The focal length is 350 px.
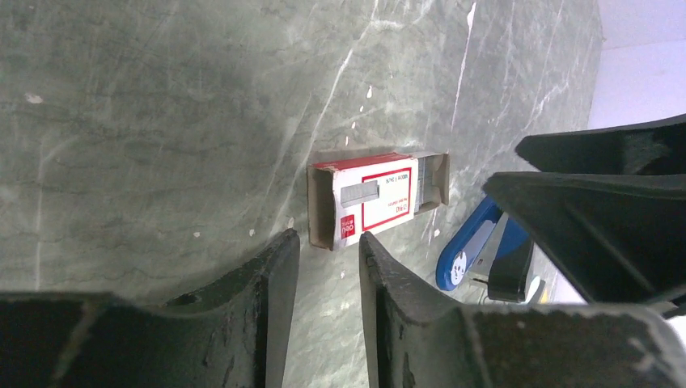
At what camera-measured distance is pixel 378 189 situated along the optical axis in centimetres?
17.5

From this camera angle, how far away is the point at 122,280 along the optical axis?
108 mm

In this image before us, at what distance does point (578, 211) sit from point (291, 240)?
0.417ft

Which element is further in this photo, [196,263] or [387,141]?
[387,141]

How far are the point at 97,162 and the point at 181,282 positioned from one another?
1.92 inches

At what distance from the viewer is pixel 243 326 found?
7.1 centimetres

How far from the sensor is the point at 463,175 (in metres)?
0.286

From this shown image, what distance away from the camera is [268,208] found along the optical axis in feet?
0.479

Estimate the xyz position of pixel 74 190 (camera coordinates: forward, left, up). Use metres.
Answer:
(0.096, 0.075, 0.002)

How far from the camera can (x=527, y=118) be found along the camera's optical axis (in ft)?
1.303

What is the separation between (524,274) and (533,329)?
243 millimetres

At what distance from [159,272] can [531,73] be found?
41.4 cm

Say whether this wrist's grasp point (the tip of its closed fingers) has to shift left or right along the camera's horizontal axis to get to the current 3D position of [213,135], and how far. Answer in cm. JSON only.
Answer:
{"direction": "left", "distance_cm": 4.0}

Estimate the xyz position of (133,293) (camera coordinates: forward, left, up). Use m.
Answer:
(0.111, 0.067, -0.031)

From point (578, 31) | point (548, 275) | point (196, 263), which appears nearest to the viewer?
point (196, 263)

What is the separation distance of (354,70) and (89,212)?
5.02 inches

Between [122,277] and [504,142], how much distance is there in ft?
1.131

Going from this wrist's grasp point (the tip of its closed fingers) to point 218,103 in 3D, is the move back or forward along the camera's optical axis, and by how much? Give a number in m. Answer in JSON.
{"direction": "back", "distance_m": 0.025}

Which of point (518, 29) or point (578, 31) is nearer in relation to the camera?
point (518, 29)

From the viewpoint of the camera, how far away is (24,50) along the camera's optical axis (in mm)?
85

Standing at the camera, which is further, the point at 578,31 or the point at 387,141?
the point at 578,31

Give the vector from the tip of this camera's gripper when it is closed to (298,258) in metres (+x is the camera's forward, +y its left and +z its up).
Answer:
(0.004, 0.013, -0.010)

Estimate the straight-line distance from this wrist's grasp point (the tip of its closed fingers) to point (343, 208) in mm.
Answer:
16

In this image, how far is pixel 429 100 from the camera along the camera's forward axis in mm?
232

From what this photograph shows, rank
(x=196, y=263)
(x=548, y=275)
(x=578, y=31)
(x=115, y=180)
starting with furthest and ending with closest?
1. (x=548, y=275)
2. (x=578, y=31)
3. (x=196, y=263)
4. (x=115, y=180)

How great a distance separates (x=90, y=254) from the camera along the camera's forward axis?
0.101m

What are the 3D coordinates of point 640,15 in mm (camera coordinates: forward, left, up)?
(638, -550, 333)
